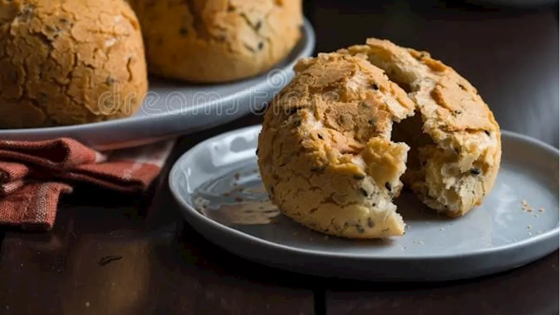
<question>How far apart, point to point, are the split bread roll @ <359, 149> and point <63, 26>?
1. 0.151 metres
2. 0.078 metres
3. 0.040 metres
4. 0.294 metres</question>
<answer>1. 0.151 metres</answer>
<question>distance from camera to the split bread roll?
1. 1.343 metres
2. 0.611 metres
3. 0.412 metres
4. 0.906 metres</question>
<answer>2. 0.611 metres</answer>
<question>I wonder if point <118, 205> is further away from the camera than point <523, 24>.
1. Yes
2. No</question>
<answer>2. No</answer>
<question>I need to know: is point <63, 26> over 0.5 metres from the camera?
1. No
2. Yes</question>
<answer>2. Yes</answer>
